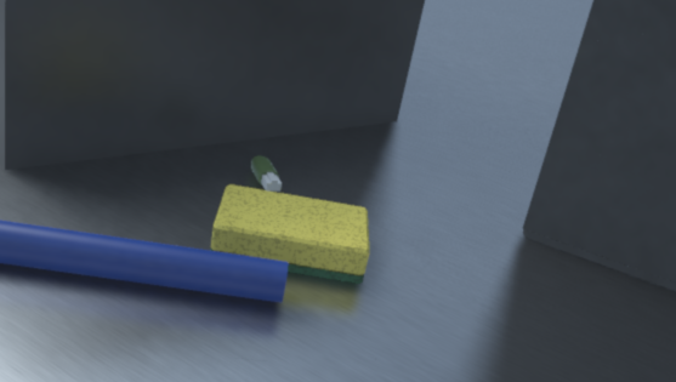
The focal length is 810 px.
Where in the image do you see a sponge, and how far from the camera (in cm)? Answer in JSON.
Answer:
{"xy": [294, 232], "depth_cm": 51.8}

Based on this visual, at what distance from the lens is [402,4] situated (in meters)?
0.763

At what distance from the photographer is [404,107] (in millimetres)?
881

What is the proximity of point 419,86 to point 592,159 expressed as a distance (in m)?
0.401

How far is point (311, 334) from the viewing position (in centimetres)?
46.4

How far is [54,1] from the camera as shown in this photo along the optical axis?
1.795 feet

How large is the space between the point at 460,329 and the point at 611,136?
0.185 meters

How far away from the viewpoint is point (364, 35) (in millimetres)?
750

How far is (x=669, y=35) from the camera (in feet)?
1.740

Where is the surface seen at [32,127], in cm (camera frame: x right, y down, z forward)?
(-22.0, -4.6, 57.6)

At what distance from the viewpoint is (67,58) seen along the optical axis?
57.1cm

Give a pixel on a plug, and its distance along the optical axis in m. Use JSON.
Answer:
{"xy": [266, 174], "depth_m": 0.627}

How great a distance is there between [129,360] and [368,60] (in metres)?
0.435

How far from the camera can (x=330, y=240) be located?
0.517 meters

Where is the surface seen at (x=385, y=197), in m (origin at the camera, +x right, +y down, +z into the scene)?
(0.038, 0.005, 0.657)
